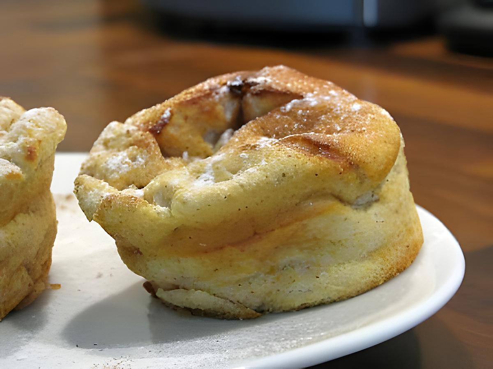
How wide is the baked pastry located at column 254, row 194 where the fingers would close on it? (Unit: millimetres) Reply in plain English. -> Maybe 72 mm.
